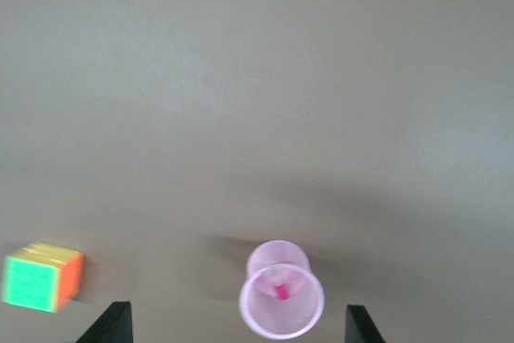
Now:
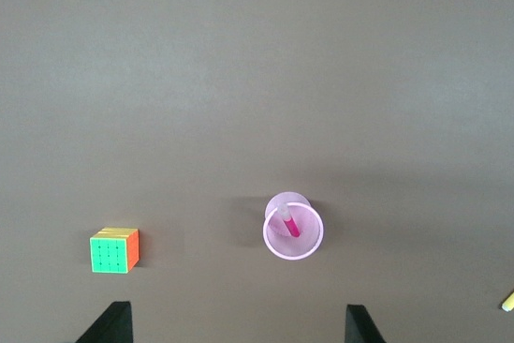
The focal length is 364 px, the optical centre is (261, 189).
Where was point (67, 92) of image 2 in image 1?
[20, 60]
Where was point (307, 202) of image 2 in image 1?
[306, 263]
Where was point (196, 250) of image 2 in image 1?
[151, 292]
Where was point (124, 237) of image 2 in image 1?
[58, 264]
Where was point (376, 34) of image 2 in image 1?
[430, 64]
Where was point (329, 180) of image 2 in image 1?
[336, 235]
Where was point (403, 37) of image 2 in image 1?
[463, 75]
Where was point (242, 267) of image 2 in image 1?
[207, 324]
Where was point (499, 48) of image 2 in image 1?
out of view
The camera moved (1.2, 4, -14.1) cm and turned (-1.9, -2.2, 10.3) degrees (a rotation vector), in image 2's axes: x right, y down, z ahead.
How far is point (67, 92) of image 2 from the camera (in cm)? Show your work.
Same point in image 1: (20, 60)
Lens distortion: small
Corrected for the turn = (20, 60) rotated by (1.9, 2.2, -10.3) degrees = (18, 93)
Disparity in x = 18 − 67 = -49 px
Pixels from centre = 18 − 261 = -243 px
Depth = (focal length × move right − pixels from centre × move ahead) / disparity = (364 × 1.2 − (-243) × (-14.1)) / (-49) = (436.8 − 3426.3) / (-49) = -2989.5 / (-49) = 61.0 cm
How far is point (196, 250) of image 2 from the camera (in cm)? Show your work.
Same point in image 1: (151, 292)
Lens distortion: small
Corrected for the turn = (151, 292) rotated by (1.9, 2.2, -10.3) degrees = (186, 295)
Disparity in y = 295 − 250 = 45 px
Pixels from centre = 295 − 189 = 106 px
Depth = (focal length × move down − pixels from centre × move ahead) / disparity = (364 × 4 − 106 × (-14.1)) / 45 = (1456 − (-1494.6)) / 45 = 2950.6 / 45 = 65.6 cm
